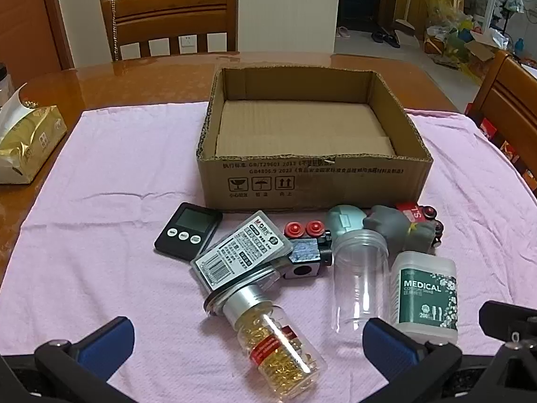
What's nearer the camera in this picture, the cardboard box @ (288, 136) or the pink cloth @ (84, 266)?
the pink cloth
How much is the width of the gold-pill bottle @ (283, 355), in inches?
~1.7 in
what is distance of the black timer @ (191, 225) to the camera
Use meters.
~0.380 m
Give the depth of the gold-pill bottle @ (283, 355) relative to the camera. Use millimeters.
~254 mm
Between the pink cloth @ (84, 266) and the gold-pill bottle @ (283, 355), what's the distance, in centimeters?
~23.5 cm
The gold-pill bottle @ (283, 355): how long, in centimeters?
~9.9 cm
